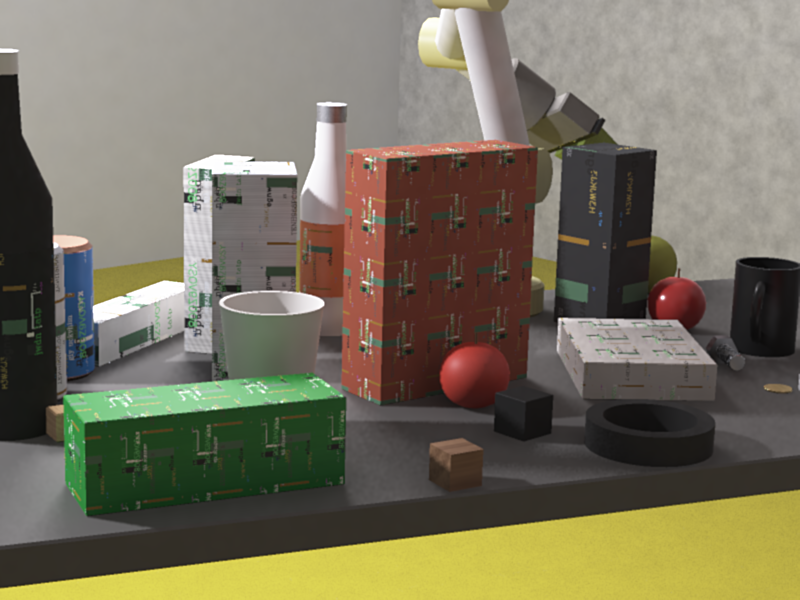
Input: Who's closer to the camera, the box at (434,261) or pixel (168,494)?
Output: Pixel (168,494)
Input: Give the 3D distance separating the box at (434,261) and the bottle at (325,218). Give it in m.
Output: 0.23 metres
Input: Pixel (47,423) is how far from pixel (21,19)? Give it in m.
Output: 3.46 metres
Input: What's the distance from my viewpoint to the bottle at (325,218)? Give it in m.
Output: 1.52 metres
